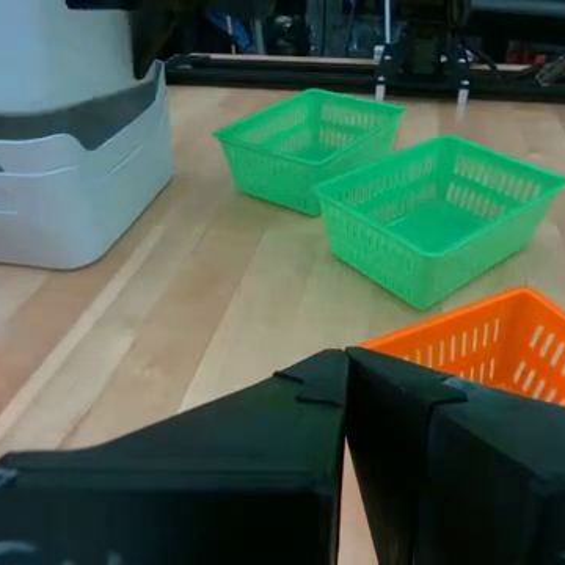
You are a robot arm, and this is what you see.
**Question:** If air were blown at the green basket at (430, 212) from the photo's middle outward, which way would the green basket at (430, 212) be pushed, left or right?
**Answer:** Right

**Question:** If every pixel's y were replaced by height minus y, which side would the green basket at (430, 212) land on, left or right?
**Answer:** Right

